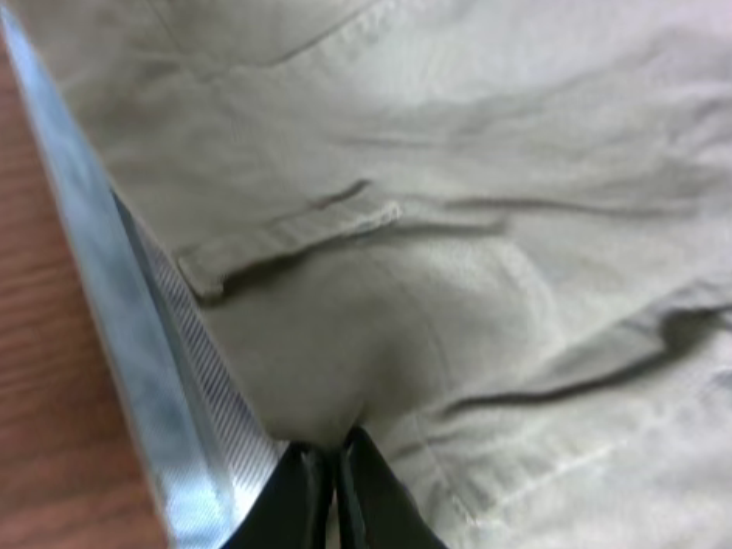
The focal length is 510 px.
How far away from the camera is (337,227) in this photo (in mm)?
165

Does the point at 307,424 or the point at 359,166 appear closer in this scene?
the point at 307,424

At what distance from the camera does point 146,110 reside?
0.161m

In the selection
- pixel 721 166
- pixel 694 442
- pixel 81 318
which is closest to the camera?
pixel 81 318

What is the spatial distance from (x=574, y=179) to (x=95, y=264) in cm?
16.5

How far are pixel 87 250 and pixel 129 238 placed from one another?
0.044 feet

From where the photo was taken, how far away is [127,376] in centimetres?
14.4

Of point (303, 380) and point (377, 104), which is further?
point (377, 104)

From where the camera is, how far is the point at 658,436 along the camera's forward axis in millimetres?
167

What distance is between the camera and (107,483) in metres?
0.138

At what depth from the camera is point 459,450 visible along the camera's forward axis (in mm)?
154

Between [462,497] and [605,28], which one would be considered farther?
[605,28]

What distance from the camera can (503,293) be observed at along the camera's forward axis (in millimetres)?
169

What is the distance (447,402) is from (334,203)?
2.87 inches

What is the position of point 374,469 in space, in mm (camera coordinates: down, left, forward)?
(28, -1, 74)

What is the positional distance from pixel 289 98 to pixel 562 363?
5.00 inches

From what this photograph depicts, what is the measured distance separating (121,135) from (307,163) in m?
0.061

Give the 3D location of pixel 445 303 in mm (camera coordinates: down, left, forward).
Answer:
(9, -25, 165)

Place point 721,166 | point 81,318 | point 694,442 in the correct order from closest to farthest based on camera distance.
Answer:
point 81,318, point 694,442, point 721,166

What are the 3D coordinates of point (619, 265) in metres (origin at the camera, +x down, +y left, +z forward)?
(-0.003, -0.087, 0.179)

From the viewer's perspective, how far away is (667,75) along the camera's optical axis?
204 mm

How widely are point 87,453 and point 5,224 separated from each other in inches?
2.97

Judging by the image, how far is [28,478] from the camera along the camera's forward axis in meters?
0.135
